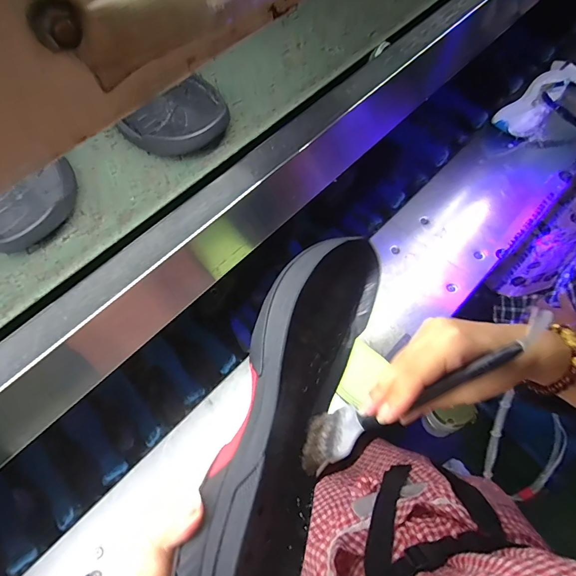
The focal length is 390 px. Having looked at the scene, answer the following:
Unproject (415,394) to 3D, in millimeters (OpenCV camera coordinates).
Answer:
(87, 73, 264)

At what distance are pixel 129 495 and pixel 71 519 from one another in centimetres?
13.3

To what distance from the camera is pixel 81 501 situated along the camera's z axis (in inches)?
28.36

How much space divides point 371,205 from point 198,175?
0.630 m

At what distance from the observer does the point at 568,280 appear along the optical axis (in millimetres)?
825

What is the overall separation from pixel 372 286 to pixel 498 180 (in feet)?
2.488

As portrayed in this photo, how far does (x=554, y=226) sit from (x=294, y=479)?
43.12 inches

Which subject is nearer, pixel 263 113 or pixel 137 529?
pixel 263 113

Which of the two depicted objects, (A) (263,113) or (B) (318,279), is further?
(A) (263,113)

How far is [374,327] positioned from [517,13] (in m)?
1.049

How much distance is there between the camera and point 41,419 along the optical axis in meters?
0.755

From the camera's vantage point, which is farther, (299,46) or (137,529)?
(137,529)

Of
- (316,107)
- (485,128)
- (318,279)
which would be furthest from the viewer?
(485,128)

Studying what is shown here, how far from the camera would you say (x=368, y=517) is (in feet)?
1.607

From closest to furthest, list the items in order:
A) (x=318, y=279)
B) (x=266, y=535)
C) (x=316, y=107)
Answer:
(x=266, y=535) → (x=318, y=279) → (x=316, y=107)

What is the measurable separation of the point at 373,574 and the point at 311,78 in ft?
1.934

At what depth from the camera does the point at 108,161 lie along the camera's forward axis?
1.451 ft

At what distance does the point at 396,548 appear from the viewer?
0.433 meters

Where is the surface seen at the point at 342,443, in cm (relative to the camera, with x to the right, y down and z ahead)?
(4.1, 11.7, 29.0)

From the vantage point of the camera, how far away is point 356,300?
0.391 metres

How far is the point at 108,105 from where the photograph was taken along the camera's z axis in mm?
128

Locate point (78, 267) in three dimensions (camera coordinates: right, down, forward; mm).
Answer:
(-205, -20, 378)

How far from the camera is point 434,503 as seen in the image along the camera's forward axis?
18.37 inches
